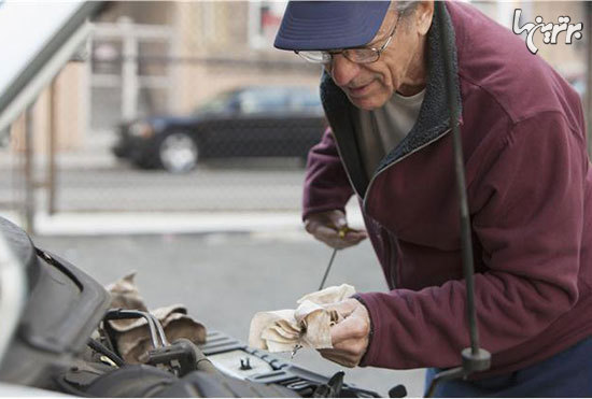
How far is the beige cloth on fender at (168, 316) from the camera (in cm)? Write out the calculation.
Edge pixels: (118, 350), (204, 325)
Real size ≈ 22.5 cm
Size in the image = √((204 - 118)² + (350 - 325)²) = 90 px
Focal length ≈ 900 px
Distance from the camera = focal length · real size / size in the image = 900 · 22.5 / 90 = 225.0 cm
